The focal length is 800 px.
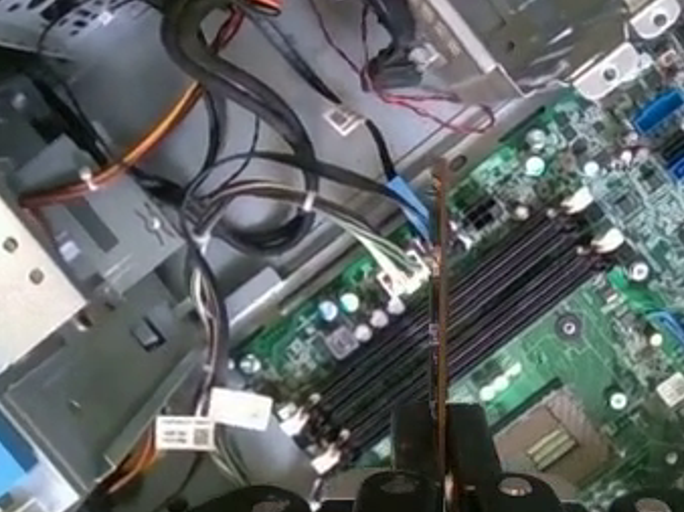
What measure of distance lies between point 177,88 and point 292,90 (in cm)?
5.2

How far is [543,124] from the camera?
0.332 m

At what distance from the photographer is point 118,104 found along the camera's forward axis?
35.2 centimetres

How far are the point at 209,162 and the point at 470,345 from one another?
133mm

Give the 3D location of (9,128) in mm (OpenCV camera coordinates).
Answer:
(-124, -48, 300)

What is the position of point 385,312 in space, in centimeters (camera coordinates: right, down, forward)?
(1.9, 2.3, 34.3)

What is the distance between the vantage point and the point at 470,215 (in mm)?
328

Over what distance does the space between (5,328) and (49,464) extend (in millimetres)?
37

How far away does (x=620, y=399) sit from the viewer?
349 mm

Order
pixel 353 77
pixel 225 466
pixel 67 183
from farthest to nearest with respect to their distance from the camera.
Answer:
pixel 225 466
pixel 353 77
pixel 67 183

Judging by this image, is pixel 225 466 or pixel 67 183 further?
pixel 225 466

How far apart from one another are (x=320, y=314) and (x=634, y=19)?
0.198 meters

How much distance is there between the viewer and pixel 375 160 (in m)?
0.346

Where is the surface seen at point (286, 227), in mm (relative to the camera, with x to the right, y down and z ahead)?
(-24, -13, 353)

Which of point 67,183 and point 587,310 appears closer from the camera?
point 67,183

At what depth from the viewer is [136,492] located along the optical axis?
378mm

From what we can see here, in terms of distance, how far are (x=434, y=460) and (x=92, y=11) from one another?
0.260 meters

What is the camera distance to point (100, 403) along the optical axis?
0.814 feet

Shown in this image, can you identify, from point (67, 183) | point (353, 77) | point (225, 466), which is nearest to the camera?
point (67, 183)

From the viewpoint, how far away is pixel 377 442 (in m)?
0.356

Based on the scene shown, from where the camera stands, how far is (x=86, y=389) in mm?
247

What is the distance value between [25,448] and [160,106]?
0.185m

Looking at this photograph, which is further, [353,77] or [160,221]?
[353,77]
